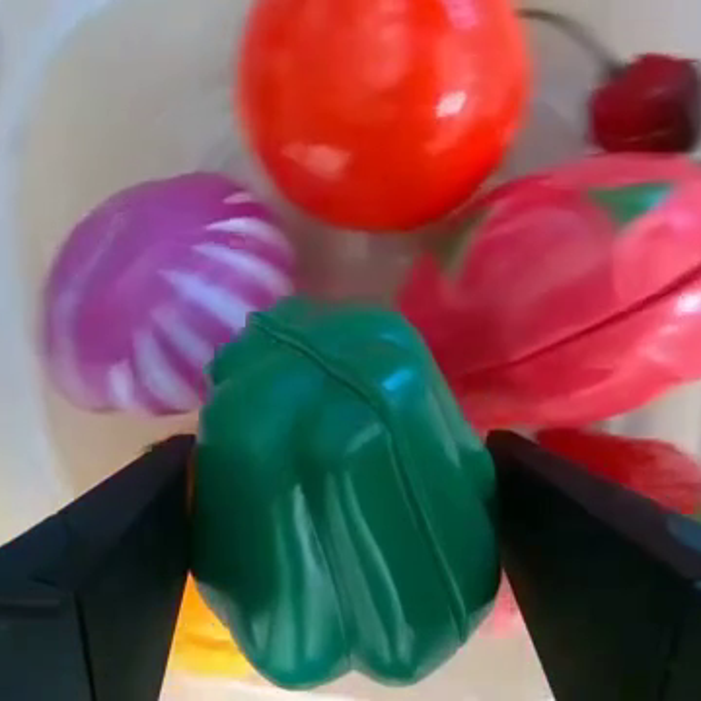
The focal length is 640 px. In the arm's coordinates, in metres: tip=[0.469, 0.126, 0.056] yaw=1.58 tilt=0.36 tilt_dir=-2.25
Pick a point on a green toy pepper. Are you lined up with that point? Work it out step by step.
Green toy pepper: at (335, 509)
Going straight down, the gripper lands at: (349, 460)
Offset right in the picture: about 0.004 m
Offset up in the picture: about 0.002 m
Picture right, in the arm's axes = (cos(yaw), sin(yaw)) = (cos(1.58), sin(1.58)) = (-0.009, 1.000)
Picture up, in the arm's axes = (-sin(yaw), cos(yaw)) = (-1.000, -0.009)
Move = offset right * picture right + offset up * picture up = 0.004 * (-0.009, 1.000) + 0.002 * (-1.000, -0.009) = (-0.002, 0.004) m
Target = tip + move = (0.469, 0.126) + (-0.002, 0.004) = (0.467, 0.130) m
Distance to move = sqrt((-0.002)^2 + 0.004^2) = 0.004 m
Lined up (within 0.02 m)? 0.004 < 0.02, so yes
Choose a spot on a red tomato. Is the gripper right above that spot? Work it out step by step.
Red tomato: at (378, 88)
Going straight down, the gripper lands at: (349, 460)
Offset right in the picture: about 0.005 m
Offset up in the picture: about 0.061 m
Picture right, in the arm's axes = (cos(yaw), sin(yaw)) = (cos(1.58), sin(1.58)) = (-0.009, 1.000)
Picture up, in the arm's axes = (-sin(yaw), cos(yaw)) = (-1.000, -0.009)
Move = offset right * picture right + offset up * picture up = 0.005 * (-0.009, 1.000) + 0.061 * (-1.000, -0.009) = (-0.061, 0.004) m
Target = tip + move = (0.469, 0.126) + (-0.061, 0.004) = (0.408, 0.130) m
Distance to move = sqrt((-0.061)^2 + 0.004^2) = 0.061 m
Lined up (within 0.02 m)? 0.061 >= 0.02, so no
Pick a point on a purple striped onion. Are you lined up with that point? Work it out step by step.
Purple striped onion: at (164, 291)
Going straight down, the gripper lands at: (349, 460)
Offset right in the picture: about -0.035 m
Offset up in the picture: about 0.028 m
Picture right, in the arm's axes = (cos(yaw), sin(yaw)) = (cos(1.58), sin(1.58)) = (-0.009, 1.000)
Picture up, in the arm's axes = (-sin(yaw), cos(yaw)) = (-1.000, -0.009)
Move = offset right * picture right + offset up * picture up = -0.035 * (-0.009, 1.000) + 0.028 * (-1.000, -0.009) = (-0.028, -0.035) m
Target = tip + move = (0.469, 0.126) + (-0.028, -0.035) = (0.441, 0.091) m
Distance to move = sqrt((-0.028)^2 + (-0.035)^2) = 0.045 m
Lined up (within 0.02 m)? 0.045 >= 0.02, so no
